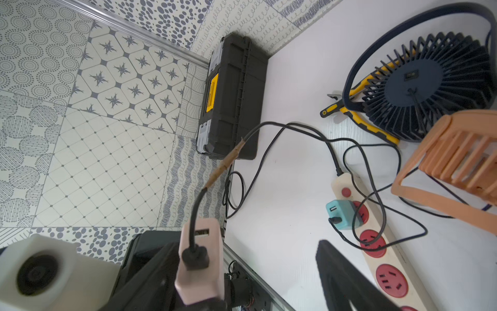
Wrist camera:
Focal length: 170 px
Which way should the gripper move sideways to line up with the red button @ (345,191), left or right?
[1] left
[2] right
[2] right

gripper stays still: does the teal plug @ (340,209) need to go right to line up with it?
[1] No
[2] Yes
[1] No

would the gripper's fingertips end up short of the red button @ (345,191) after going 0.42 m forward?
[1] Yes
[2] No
[2] No

